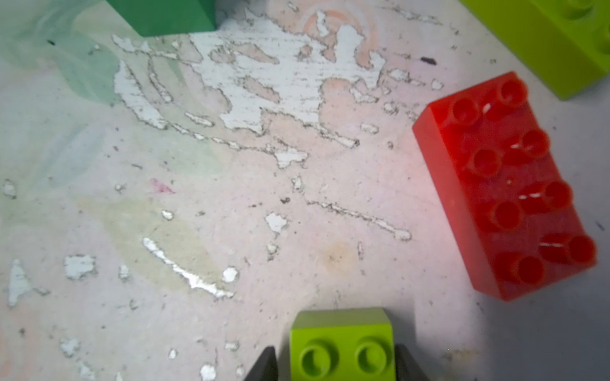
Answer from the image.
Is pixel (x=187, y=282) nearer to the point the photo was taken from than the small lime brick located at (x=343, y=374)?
No

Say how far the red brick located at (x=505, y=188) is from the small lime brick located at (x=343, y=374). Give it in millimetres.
73 millimetres

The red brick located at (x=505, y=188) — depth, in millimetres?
81 millimetres

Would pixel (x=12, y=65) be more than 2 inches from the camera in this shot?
Yes

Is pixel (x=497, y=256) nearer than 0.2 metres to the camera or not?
Yes

